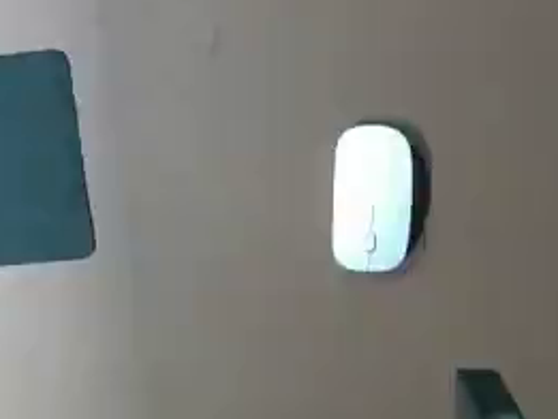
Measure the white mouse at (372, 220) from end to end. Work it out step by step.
Actual size ≈ 11.0 cm
Opposite edges: (370, 272), (376, 125)
Apparent size = √((376 - 370)² + (272 - 125)²) = 147 px
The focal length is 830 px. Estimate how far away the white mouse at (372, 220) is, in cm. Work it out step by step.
Distance from the camera = focal length · actual size / apparent size = 830 · 11.0 / 147 = 62.1 cm
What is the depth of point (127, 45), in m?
0.617
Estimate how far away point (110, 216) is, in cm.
63.3
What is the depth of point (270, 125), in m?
0.622
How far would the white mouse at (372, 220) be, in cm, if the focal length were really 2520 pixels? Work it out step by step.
Distance from the camera = focal length · actual size / apparent size = 2520 · 11.0 / 147 = 188.6 cm
